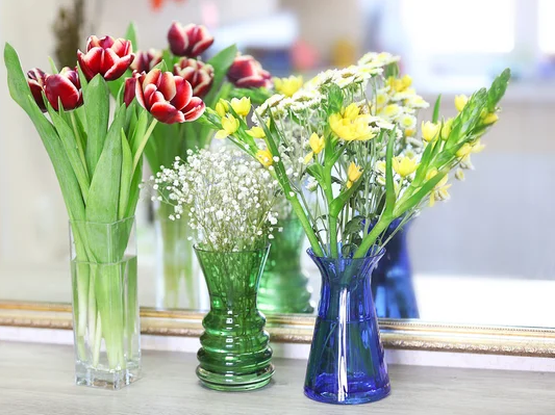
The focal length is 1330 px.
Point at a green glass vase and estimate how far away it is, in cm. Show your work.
Location: (233, 322)
Edge pixels: (231, 252), (235, 390)
Size in the image = sqrt((235 - 231)^2 + (390 - 252)^2) = 138 px
True size: about 16.4 cm
Depth = focal length * true size / size in the image = 1330 * 16.4 / 138 = 158.1 cm
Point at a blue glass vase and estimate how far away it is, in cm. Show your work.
Location: (346, 335)
Edge pixels: (346, 258), (346, 404)
Size in the image = 404 - 258 = 146 px
True size: about 16.8 cm
Depth = focal length * true size / size in the image = 1330 * 16.8 / 146 = 153.0 cm
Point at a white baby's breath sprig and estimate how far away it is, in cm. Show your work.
Location: (222, 199)
Edge pixels: (164, 169), (272, 227)
Size in the image = sqrt((272 - 164)^2 + (227 - 169)^2) = 123 px
True size: about 14.6 cm
Depth = focal length * true size / size in the image = 1330 * 14.6 / 123 = 157.9 cm
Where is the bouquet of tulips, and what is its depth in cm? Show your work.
Location: (101, 171)
Edge pixels: (95, 36), (110, 367)
Size in the image = sqrt((110 - 95)^2 + (367 - 36)^2) = 331 px
True size: about 39.4 cm
Depth = focal length * true size / size in the image = 1330 * 39.4 / 331 = 158.3 cm
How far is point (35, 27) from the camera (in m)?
1.954
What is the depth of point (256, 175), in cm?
159.6
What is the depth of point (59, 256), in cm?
195.7
